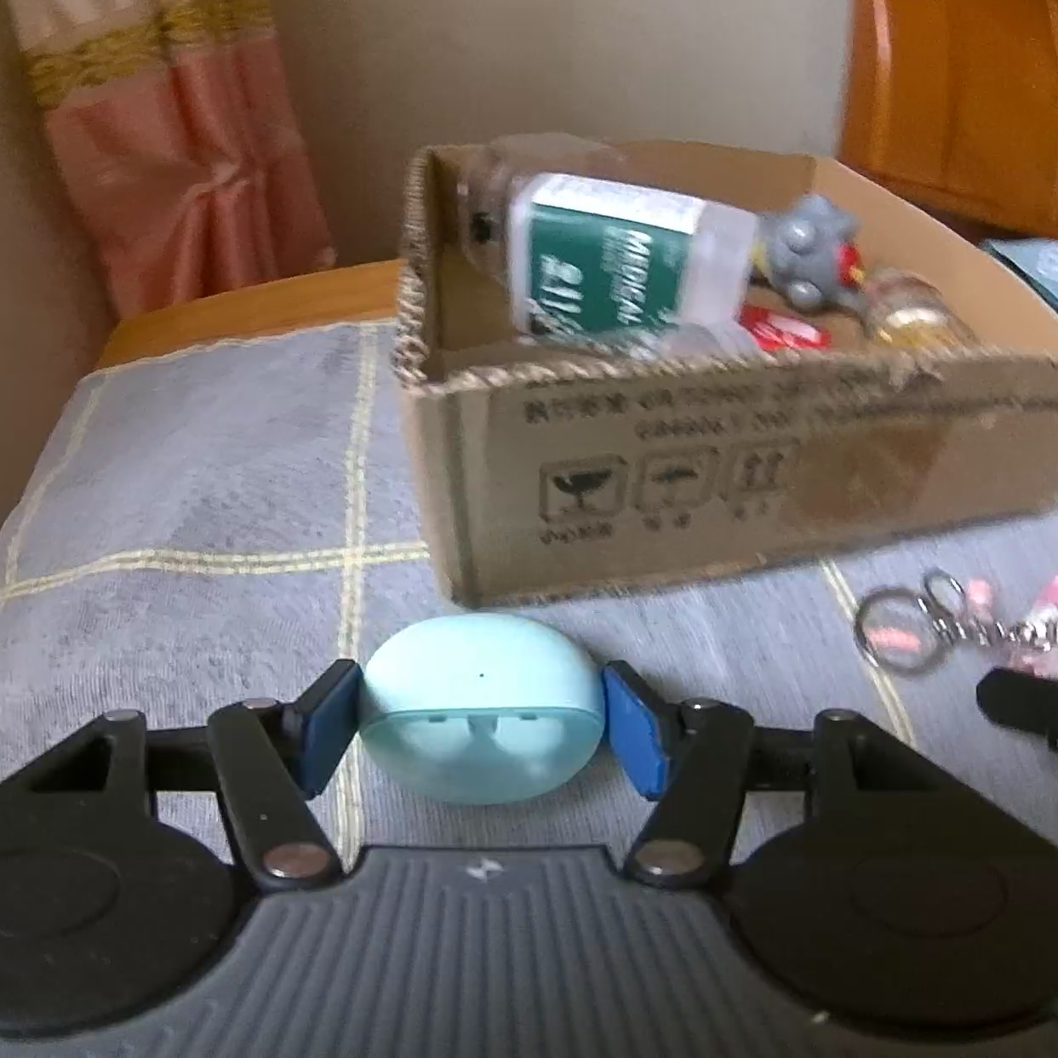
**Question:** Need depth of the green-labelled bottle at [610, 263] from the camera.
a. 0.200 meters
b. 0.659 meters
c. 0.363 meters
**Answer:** a

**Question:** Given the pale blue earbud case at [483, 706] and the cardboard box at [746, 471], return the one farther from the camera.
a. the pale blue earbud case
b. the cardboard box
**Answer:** b

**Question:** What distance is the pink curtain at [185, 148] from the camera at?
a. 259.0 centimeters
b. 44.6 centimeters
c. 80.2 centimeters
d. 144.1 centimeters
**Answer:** b

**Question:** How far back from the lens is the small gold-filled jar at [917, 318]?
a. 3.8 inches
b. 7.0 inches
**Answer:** b

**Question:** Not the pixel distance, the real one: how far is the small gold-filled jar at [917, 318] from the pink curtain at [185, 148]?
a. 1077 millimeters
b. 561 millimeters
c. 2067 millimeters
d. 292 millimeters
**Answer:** b

